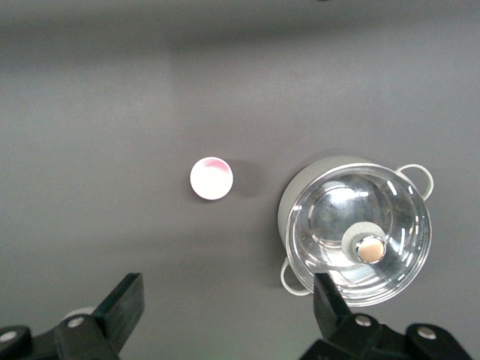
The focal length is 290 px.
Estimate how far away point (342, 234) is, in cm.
56.3
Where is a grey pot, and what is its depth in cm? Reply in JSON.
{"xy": [301, 191], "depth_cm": 47.4}
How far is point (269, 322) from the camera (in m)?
0.648
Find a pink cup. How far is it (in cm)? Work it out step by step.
Position in the image: (212, 178)
Opposite edges: (190, 178), (232, 178)
Apparent size = 232 − 190 = 42 px
Actual size ≈ 8.5 cm
Depth = focal length × actual size / apparent size = 290 × 8.5 / 42 = 58.7 cm
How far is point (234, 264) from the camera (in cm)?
63.0
